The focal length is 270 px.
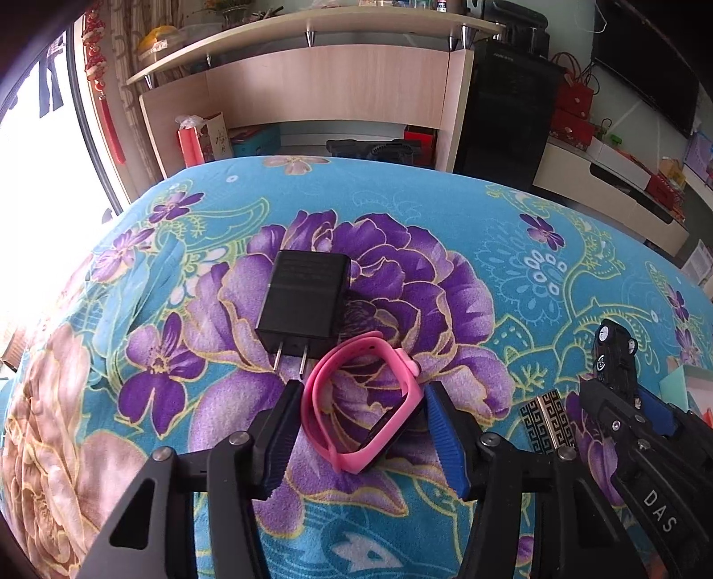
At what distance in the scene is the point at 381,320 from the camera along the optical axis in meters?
0.154

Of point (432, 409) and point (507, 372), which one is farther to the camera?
point (507, 372)

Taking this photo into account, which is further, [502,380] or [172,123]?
[172,123]

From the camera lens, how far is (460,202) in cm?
22.0

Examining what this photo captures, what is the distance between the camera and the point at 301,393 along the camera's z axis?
0.354 feet

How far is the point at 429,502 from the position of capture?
9.6cm

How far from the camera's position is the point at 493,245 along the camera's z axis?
0.188 metres

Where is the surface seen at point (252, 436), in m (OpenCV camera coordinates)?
(-0.034, 0.038, 0.074)

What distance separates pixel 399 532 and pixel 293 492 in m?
0.049

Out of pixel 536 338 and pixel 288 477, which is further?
pixel 536 338

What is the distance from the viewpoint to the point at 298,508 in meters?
0.094

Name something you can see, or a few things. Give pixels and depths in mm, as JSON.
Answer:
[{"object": "black charger", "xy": [305, 296], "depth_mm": 129}, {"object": "pink watch", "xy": [356, 401], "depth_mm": 126}, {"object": "floral cloth", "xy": [401, 209], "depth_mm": 212}]

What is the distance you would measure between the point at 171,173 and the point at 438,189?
128.3cm

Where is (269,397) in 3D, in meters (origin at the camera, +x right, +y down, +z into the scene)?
(-0.045, 0.041, 0.125)

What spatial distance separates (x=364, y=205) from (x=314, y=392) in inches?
6.36

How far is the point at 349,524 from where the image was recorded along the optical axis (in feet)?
0.297

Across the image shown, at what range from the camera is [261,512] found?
0.089 m

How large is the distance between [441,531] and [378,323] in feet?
0.372
